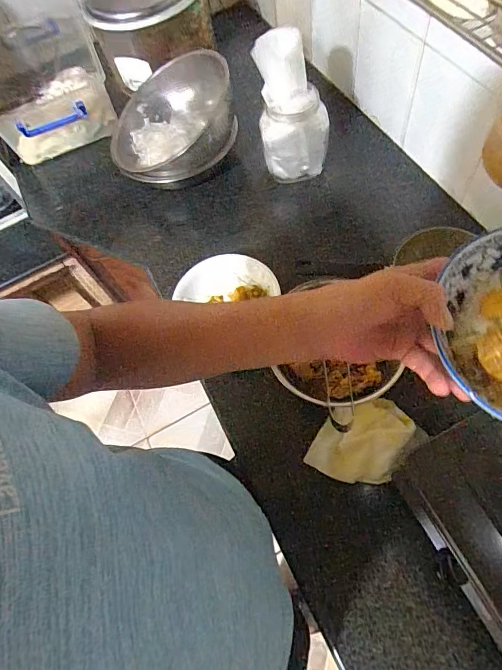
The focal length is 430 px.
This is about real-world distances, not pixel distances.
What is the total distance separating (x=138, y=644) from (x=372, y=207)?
35.14 inches

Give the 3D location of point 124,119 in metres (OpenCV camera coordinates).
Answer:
(-0.322, -0.551, 1.070)

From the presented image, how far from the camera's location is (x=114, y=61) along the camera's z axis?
1.020m

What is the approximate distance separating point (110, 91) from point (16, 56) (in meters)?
0.313

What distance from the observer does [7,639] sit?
182 millimetres

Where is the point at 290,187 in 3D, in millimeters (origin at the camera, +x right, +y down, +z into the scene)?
(92, -342, 966)

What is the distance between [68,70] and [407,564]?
133.7cm

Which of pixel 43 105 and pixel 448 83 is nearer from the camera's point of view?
pixel 448 83

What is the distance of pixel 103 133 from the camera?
3.635 ft

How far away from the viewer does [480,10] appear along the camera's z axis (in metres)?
0.477

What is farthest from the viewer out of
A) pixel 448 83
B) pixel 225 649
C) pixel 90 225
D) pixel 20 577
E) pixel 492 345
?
pixel 90 225

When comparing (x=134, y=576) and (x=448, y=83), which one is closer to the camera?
(x=134, y=576)

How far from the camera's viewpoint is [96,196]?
3.389 feet

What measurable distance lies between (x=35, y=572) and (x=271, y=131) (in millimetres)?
850

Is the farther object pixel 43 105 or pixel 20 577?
pixel 43 105

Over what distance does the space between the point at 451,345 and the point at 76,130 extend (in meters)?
1.080

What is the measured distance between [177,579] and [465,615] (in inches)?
19.28

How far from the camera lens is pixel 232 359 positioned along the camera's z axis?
41.1 cm

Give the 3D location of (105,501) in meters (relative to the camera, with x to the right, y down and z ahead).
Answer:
(-0.082, 0.093, 0.250)

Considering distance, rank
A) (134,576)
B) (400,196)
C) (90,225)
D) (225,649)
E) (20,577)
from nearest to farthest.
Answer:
(20,577), (134,576), (225,649), (400,196), (90,225)

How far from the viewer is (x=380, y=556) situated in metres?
0.635

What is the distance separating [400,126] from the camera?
0.921m

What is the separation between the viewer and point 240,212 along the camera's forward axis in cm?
97.3
